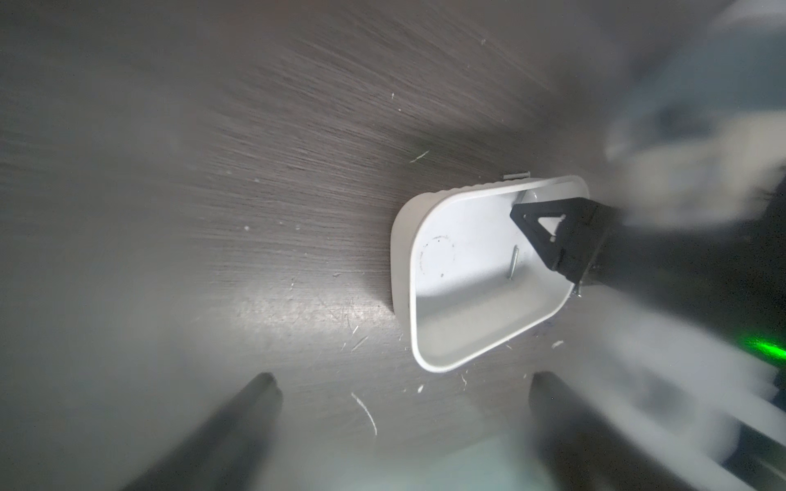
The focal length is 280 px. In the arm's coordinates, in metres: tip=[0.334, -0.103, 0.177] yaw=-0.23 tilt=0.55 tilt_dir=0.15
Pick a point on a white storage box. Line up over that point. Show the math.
White storage box: pixel (462, 309)
Where the gripper would land: (301, 256)
Gap right in the image ≈ 0.177 m
Gap up in the image ≈ -0.089 m
Image right, in the arm's axes = (cos(yaw), sin(yaw)) = (cos(-0.23), sin(-0.23)) = (0.974, -0.228)
Image up, in the arm's axes = (-sin(yaw), cos(yaw)) = (0.228, 0.974)
Move = gap right · image right + gap up · image up = 0.177 · (0.974, -0.228) + (-0.089) · (0.228, 0.974) = (0.152, -0.127) m
Target = tip + move = (0.334, -0.103) + (0.152, -0.127) = (0.486, -0.230) m
Length of the move = √(0.152² + (-0.127)²) = 0.198 m
Lined up before the move (within 0.02 m)? 0.198 ≥ 0.02, so no
